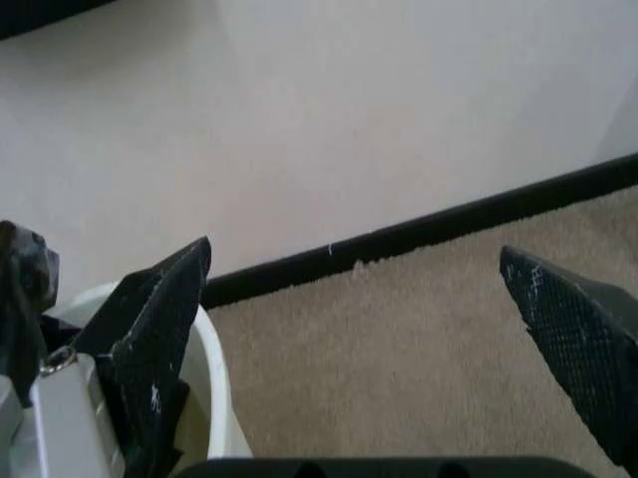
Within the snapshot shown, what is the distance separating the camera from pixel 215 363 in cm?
20.8

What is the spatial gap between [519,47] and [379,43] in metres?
0.21

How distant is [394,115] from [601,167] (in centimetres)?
40.3

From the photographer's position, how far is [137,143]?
18.67 inches

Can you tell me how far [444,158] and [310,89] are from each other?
0.24m

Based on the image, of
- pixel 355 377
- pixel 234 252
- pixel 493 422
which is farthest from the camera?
pixel 234 252

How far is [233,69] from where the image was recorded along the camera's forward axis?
0.44 metres

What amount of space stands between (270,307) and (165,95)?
0.32 metres

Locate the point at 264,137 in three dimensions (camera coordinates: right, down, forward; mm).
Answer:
(-79, -117, 489)

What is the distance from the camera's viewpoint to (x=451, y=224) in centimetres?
59.9

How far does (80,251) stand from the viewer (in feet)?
1.82

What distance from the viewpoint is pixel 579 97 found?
1.654ft

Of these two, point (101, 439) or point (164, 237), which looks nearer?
point (101, 439)

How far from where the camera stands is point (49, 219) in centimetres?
52.0

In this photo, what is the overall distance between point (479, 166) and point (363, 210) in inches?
8.07

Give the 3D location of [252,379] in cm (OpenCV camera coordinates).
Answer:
(-10.5, 17.2, 53.1)

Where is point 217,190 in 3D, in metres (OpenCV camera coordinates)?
(-0.161, -0.061, 0.526)

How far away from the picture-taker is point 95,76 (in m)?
0.42

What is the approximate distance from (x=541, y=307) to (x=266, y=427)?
0.45 meters

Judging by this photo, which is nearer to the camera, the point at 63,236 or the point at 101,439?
the point at 101,439

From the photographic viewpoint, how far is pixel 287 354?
0.55 metres

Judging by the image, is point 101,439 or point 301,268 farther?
point 301,268

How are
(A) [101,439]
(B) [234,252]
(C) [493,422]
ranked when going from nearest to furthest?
(A) [101,439]
(C) [493,422]
(B) [234,252]
